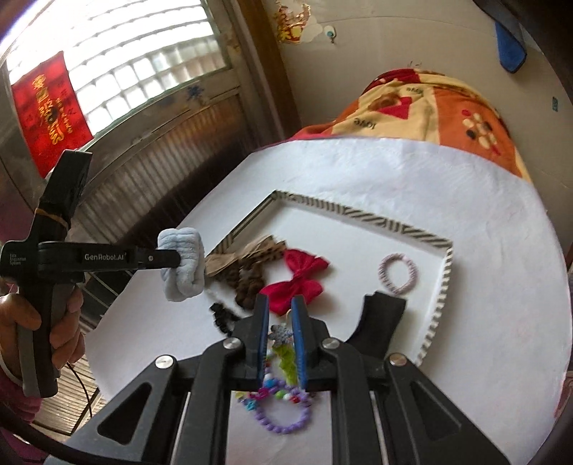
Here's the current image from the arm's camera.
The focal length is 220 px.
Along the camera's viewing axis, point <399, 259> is 0.283 m out.
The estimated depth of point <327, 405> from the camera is 0.189 m.
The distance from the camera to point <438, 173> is 0.317 m.
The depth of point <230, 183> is 0.553 m.
